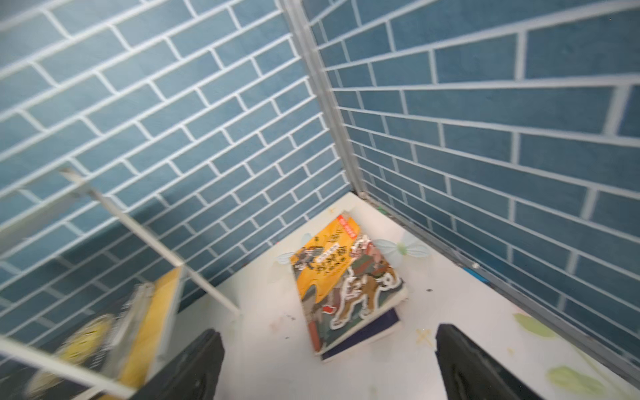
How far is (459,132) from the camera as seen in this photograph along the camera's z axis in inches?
11.56

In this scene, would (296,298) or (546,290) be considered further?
(296,298)

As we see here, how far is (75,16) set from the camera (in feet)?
1.169

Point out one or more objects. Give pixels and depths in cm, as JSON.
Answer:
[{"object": "colourful book", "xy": [346, 283], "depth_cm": 40.4}]

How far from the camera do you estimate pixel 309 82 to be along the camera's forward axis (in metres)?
0.543

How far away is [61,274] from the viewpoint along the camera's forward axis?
1.575ft

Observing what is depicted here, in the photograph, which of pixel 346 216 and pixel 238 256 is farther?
pixel 238 256

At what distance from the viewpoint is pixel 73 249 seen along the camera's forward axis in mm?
474

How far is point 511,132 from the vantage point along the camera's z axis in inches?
9.23

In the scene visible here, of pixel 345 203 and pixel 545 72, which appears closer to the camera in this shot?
pixel 545 72

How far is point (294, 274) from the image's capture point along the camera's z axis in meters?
0.488

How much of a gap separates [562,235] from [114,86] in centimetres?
70.0

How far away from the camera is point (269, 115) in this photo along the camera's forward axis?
0.539 meters

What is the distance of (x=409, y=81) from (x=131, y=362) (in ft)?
1.610

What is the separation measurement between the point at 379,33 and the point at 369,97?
4.42 inches

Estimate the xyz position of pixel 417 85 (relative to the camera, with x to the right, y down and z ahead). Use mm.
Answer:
(130, -156, 310)

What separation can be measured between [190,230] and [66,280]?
10.09 inches

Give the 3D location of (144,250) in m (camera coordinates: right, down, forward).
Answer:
(-0.422, 0.095, 0.532)
